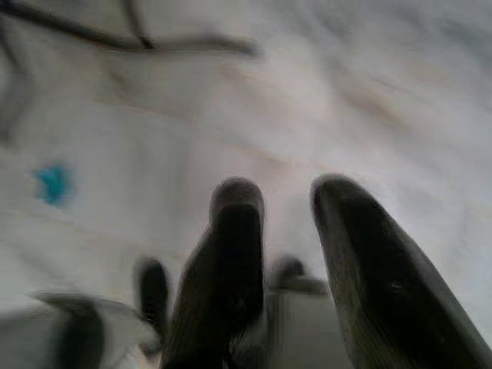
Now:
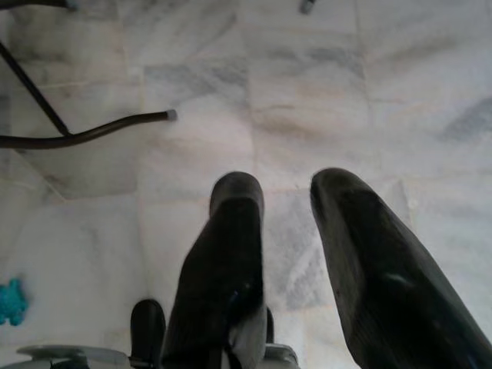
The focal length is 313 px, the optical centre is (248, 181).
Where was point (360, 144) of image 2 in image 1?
[448, 154]
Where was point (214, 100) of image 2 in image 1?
[306, 47]
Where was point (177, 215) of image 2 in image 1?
[226, 160]
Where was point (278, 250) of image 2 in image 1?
[313, 231]
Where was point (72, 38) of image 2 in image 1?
out of view
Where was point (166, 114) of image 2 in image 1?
[249, 47]
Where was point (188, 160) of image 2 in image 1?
[256, 106]
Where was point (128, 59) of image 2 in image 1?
out of view
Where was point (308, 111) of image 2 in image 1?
[406, 95]
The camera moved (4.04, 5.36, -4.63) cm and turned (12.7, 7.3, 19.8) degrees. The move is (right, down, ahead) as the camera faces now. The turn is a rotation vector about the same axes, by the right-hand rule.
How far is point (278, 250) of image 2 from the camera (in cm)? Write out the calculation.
Same point in image 1: (313, 231)
Lens distortion: small
With the camera's turn undone = (313, 231) rotated by (-12.7, -7.3, -19.8) degrees = (301, 283)
Parallax in y = 283 − 250 = 33 px
Pixels from centre = 283 − 181 = 102 px
Depth = (focal length × move down − pixels from centre × move ahead) / parallax = (313 × 5.36 − 102 × (-4.63)) / 33 = (1677.68 − (-472.26)) / 33 = 2149.94 / 33 = 65.1 cm
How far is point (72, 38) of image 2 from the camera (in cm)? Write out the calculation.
Same point in image 1: out of view, so can't triangulate
Estimated depth ≈ 85.2 cm
